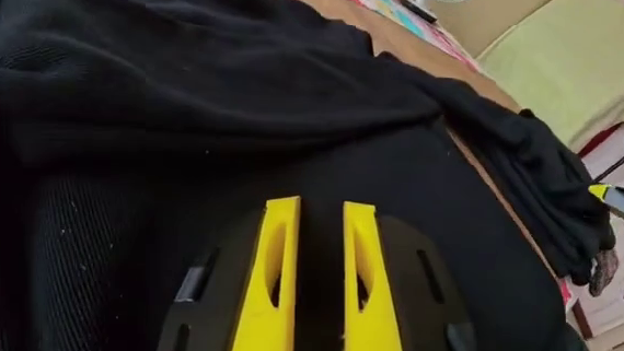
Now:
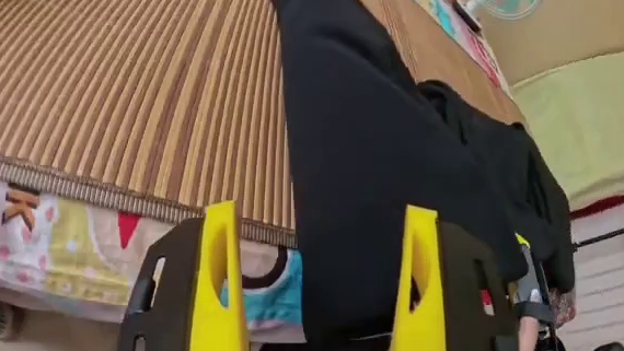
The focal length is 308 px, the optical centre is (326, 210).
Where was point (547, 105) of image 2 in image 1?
[512, 67]
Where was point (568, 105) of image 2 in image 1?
[534, 61]
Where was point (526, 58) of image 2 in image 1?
[480, 30]
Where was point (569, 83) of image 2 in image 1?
[527, 40]
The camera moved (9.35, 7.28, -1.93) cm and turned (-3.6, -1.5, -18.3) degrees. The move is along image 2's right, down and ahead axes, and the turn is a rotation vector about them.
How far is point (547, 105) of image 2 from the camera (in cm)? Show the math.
Same point in image 1: (512, 67)
Lens distortion: too large to triangulate
Depth by eye ≈ 146.1 cm
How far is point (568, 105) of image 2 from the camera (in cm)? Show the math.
Same point in image 1: (534, 61)
Lens distortion: too large to triangulate
Depth by eye ≈ 138.6 cm
